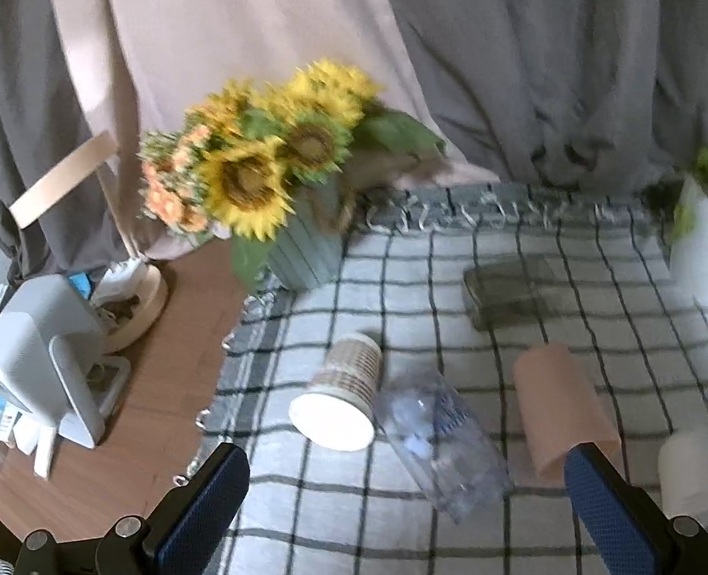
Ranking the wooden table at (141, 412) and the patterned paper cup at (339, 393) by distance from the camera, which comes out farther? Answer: wooden table
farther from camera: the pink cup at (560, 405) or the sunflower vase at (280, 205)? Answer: sunflower vase
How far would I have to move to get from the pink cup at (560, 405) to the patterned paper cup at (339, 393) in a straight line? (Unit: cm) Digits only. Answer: 17.4
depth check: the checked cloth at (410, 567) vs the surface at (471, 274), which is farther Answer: surface at (471, 274)
